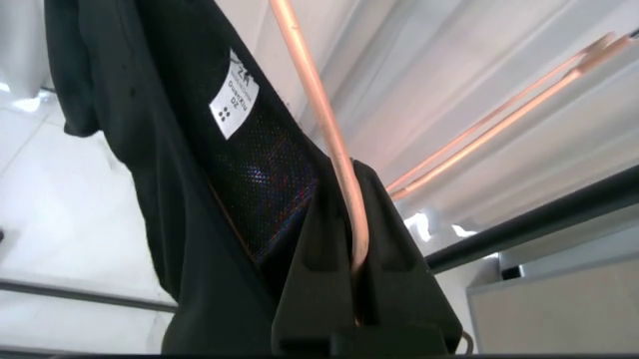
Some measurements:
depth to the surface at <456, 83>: 34.2 in
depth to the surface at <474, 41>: 30.2 in
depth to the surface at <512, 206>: 50.4 in
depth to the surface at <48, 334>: 31.0 in
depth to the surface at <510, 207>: 50.8 in
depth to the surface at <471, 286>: 57.6 in
